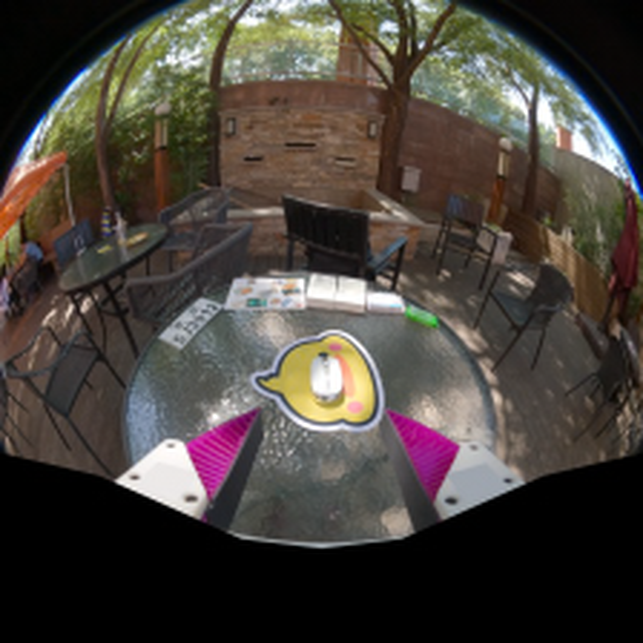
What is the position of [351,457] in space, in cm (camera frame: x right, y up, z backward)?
(4.6, -21.4, -34.9)

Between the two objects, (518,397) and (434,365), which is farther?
(518,397)

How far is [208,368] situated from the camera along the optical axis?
457 millimetres

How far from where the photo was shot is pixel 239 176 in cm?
344.3

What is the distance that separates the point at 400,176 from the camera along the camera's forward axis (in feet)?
12.337

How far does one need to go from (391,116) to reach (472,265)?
2667 mm

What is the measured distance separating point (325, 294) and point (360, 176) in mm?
3844

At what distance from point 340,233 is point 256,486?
101.1cm

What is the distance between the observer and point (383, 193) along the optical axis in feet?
12.330

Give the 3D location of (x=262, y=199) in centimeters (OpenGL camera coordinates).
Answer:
(-88.6, 181.5, -338.5)

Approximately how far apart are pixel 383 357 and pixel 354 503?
0.311m

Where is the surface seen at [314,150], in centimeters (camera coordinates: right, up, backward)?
(-11.9, 268.1, -330.3)

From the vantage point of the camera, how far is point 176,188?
2.793 metres

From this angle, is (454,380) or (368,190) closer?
(454,380)

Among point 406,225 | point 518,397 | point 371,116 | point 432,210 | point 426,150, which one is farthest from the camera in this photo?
point 432,210

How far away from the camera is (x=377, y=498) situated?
0.295 meters

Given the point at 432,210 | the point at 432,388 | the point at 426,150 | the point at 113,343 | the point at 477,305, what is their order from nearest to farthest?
the point at 432,388 → the point at 113,343 → the point at 477,305 → the point at 426,150 → the point at 432,210

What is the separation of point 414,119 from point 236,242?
173.35 inches

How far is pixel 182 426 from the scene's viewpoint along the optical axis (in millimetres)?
354

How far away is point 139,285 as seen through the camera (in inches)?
29.43

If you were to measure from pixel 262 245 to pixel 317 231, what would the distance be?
1444mm

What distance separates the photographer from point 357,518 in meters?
0.269

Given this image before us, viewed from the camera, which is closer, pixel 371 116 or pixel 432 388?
pixel 432 388
